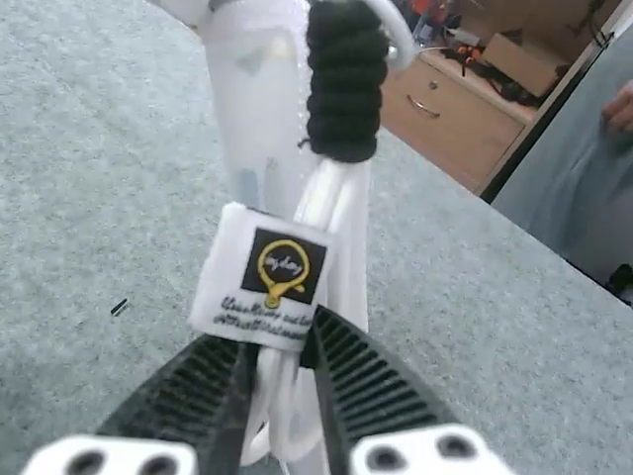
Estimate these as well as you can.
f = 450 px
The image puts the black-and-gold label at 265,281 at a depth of 110 mm.
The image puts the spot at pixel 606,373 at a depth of 366 mm.
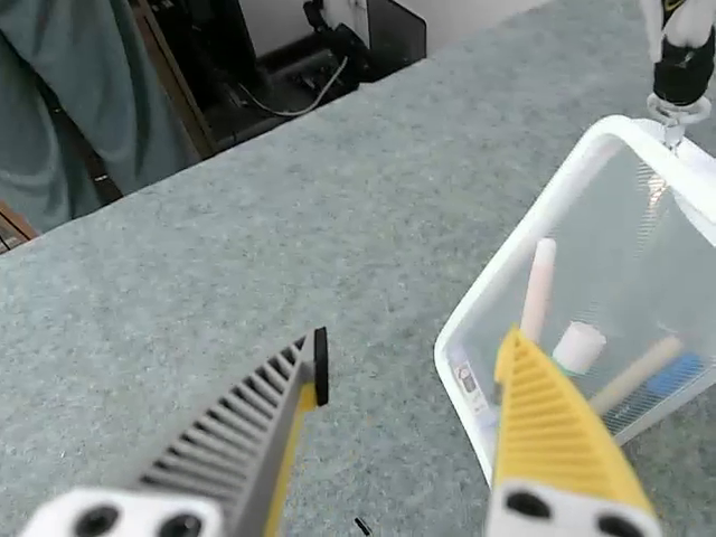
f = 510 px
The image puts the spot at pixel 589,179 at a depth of 231 mm.
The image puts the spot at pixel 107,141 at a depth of 967 mm.
